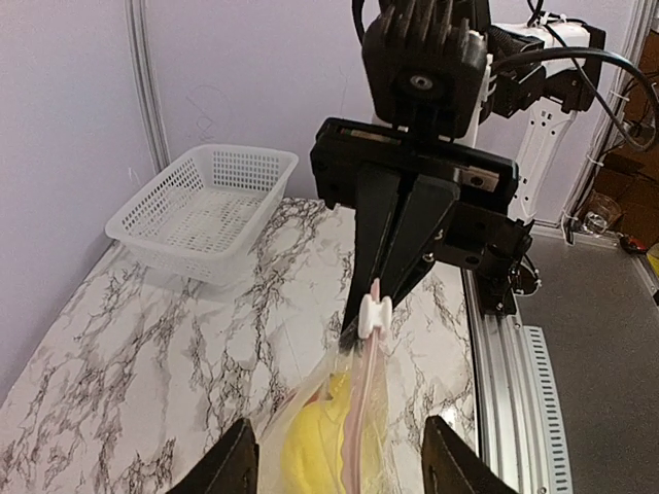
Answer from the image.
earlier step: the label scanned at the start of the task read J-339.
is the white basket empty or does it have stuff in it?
it's empty
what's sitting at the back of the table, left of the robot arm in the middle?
a white plastic basket
Could you tell me how far apart the white lattice plastic basket at [206, 206] and the spot at pixel [597, 341] really are in cm? Round it. Digits only.
84
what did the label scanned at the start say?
the label said J-339.
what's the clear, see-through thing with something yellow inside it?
bag
